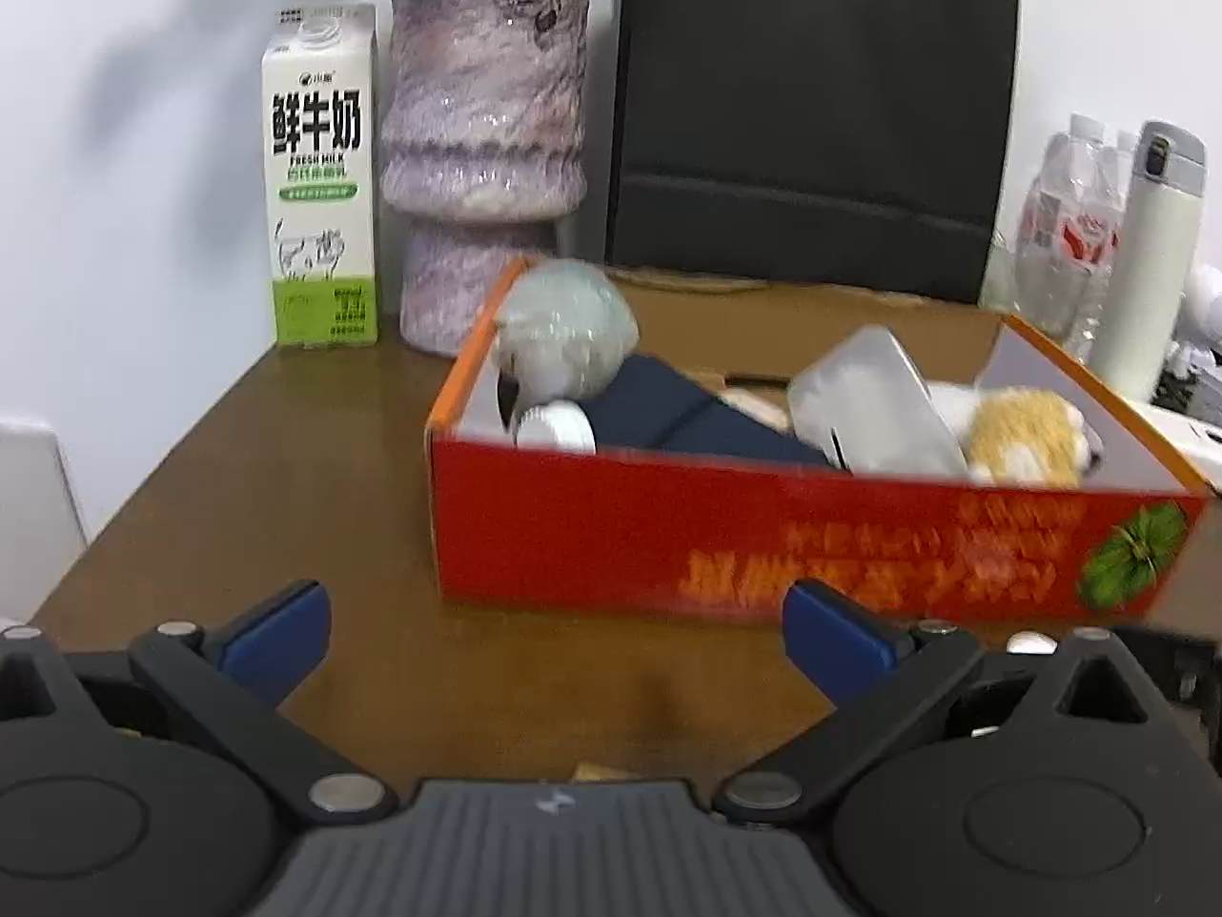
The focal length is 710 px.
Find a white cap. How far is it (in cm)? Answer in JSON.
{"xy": [551, 418], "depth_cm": 30.6}
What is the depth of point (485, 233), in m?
0.424
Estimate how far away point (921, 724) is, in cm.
7.2
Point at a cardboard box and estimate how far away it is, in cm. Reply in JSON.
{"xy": [620, 530], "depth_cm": 23.2}
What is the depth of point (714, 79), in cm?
38.6
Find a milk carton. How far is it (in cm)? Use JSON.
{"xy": [317, 61], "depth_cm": 39.3}
